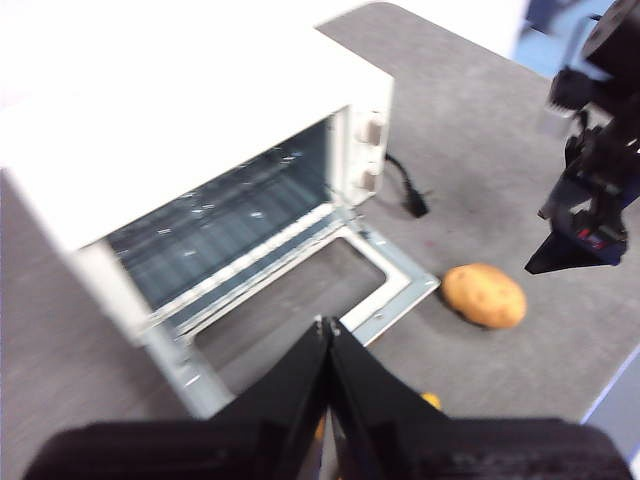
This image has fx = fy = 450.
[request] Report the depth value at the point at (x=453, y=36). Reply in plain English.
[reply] Around 0.928 metres.
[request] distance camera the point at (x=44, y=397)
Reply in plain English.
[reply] The point at (x=44, y=397) sits about 0.483 metres away.
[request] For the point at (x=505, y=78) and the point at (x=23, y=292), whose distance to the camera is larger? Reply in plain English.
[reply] The point at (x=505, y=78) is the more distant one.
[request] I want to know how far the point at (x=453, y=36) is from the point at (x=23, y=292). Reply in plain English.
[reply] Roughly 0.873 metres in a straight line.
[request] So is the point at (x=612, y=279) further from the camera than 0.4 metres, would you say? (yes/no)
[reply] yes
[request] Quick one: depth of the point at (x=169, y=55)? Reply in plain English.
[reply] It's 0.507 metres away.
